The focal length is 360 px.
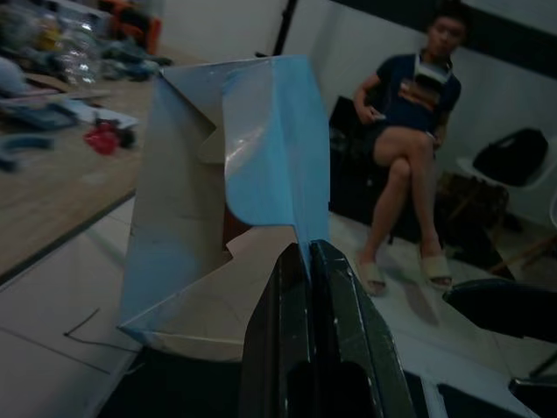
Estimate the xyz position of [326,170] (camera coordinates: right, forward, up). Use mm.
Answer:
(21, 154, 17)

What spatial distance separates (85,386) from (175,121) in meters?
0.947

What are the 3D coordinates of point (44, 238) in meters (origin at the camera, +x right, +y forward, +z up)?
(-0.215, 0.329, -0.027)

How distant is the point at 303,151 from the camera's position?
5.02 inches

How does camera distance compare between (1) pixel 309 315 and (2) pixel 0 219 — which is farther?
(2) pixel 0 219

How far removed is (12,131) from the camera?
469mm

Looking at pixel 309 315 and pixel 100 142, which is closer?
pixel 309 315

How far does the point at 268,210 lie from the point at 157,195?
6.8cm

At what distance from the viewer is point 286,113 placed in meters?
0.116

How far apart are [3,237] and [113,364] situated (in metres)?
0.727

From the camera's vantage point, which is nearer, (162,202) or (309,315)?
(309,315)

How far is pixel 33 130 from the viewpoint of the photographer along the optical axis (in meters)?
0.490

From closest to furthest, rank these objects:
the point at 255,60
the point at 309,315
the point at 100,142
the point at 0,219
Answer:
the point at 309,315 < the point at 255,60 < the point at 0,219 < the point at 100,142

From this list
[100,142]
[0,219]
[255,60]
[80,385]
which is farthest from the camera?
[80,385]

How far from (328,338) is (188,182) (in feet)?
0.316

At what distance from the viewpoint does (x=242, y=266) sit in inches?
4.56

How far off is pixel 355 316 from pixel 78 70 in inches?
31.01

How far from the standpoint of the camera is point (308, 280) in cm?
8.6

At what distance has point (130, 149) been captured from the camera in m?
0.537

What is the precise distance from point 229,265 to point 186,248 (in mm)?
31

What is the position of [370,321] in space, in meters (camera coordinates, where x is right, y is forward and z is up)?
(0.019, 0.072, -0.022)

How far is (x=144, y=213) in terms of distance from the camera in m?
0.143

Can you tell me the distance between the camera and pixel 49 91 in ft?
1.866
